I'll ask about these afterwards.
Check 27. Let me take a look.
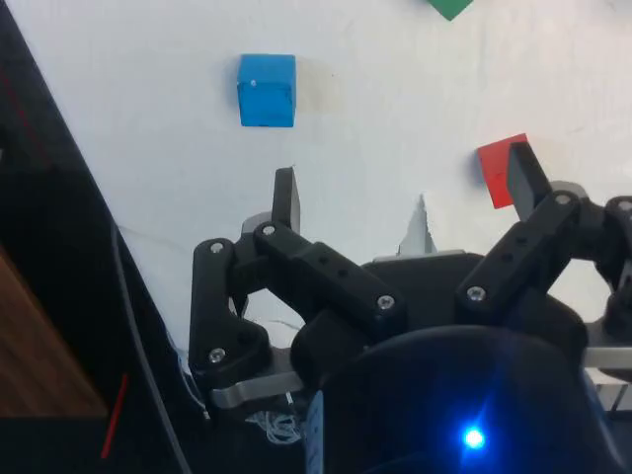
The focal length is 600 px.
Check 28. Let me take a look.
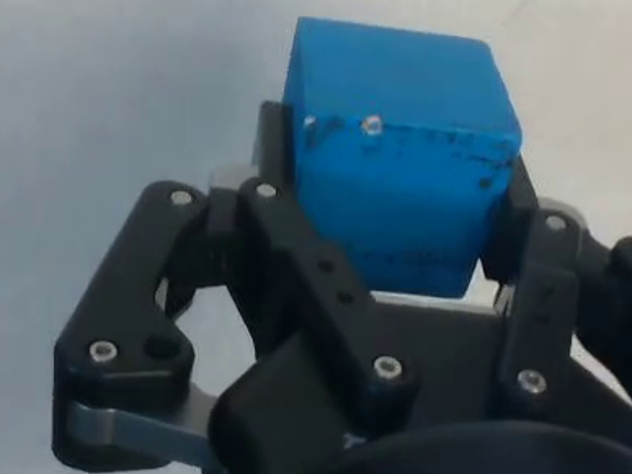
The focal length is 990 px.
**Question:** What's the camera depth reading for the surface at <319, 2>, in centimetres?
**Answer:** 36.8

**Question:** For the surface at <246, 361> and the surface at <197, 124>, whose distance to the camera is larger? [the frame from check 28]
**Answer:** surface at <246, 361>

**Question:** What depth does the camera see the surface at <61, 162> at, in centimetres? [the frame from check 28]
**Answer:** 40.6

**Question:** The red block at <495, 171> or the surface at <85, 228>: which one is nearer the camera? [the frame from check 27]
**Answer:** red block at <495, 171>

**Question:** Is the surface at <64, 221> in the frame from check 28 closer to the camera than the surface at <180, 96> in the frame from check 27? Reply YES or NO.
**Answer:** YES.

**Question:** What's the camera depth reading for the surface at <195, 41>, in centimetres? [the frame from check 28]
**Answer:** 37.6

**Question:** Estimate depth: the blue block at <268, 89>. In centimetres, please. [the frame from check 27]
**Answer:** 54.2

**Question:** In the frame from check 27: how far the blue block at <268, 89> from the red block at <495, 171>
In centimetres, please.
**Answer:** 25.0

